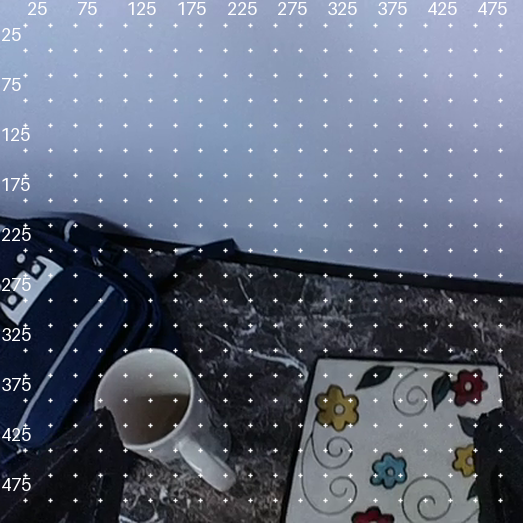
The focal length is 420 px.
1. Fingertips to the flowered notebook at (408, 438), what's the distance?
33.6 centimetres
